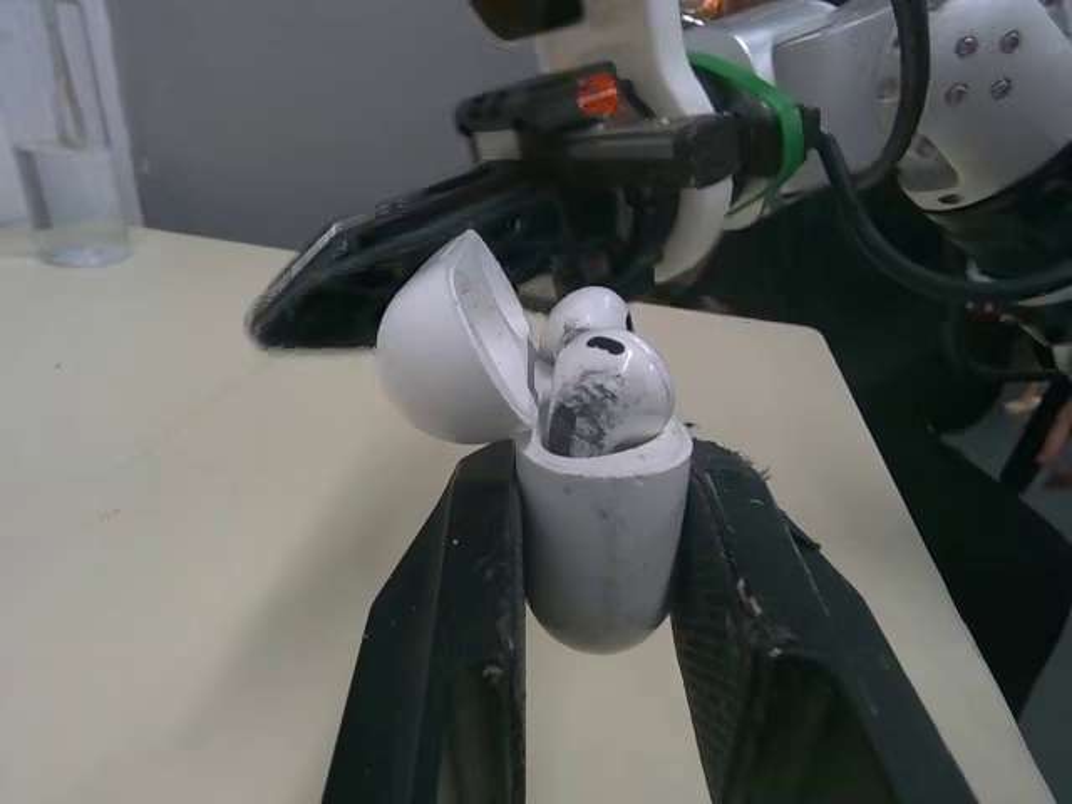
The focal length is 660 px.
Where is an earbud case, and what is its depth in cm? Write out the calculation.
Pixel: (459, 367)
Edges: (432, 257), (666, 605)
Size in the image = √((666 - 432)² + (605 - 257)²) = 419 px
Physical size ≈ 5.1 cm
Depth = focal length · physical size / size in the image = 660 · 5.1 / 419 = 8.0 cm
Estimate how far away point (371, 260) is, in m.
0.11
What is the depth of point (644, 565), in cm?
7.2
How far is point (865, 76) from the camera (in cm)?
18.2
